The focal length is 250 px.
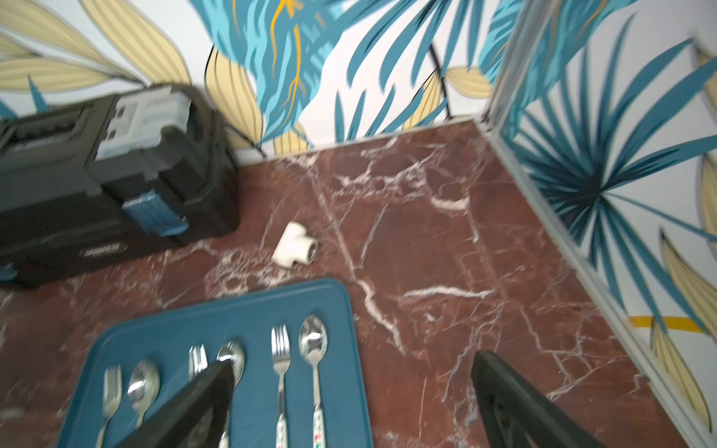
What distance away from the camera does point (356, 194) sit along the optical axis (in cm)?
47.9

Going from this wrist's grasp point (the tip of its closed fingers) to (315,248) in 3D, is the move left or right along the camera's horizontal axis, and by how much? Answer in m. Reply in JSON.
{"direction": "left", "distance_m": 0.063}

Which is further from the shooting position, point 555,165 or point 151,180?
point 555,165

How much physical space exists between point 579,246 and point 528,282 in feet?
0.516

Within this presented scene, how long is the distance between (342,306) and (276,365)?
0.113 meters

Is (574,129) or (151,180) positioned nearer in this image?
(151,180)

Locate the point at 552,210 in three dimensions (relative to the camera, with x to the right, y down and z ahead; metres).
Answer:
(0.376, -0.019, 0.475)

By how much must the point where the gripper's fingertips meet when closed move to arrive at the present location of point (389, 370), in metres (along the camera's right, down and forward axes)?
(0.047, 0.131, 0.234)

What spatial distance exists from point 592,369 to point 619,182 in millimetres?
240

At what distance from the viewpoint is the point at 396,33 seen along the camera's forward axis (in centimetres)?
43.7

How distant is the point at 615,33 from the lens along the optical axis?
33.0 cm

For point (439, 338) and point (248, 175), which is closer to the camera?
point (439, 338)

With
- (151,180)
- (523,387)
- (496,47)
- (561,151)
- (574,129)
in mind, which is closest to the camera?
(523,387)

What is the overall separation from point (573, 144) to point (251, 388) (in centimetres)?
59.5

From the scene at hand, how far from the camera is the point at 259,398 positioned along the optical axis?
31.9cm

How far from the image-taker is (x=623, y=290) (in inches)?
14.74

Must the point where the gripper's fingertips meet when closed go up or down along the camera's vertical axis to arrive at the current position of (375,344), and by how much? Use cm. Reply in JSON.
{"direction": "down", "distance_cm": 10.8}

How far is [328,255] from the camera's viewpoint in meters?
0.419

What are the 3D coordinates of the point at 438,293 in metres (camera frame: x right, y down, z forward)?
(0.126, 0.100, 0.372)

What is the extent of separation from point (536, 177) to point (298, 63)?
0.504 m

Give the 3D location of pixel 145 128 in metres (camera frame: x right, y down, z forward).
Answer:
(-0.276, -0.115, 0.333)

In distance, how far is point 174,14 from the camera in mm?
370

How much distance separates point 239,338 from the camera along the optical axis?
0.359 meters

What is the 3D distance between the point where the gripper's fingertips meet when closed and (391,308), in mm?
287

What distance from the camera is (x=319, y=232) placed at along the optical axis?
0.443 meters

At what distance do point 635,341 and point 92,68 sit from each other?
868 mm

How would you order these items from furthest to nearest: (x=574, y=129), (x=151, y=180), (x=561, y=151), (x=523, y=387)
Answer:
(x=561, y=151)
(x=574, y=129)
(x=151, y=180)
(x=523, y=387)
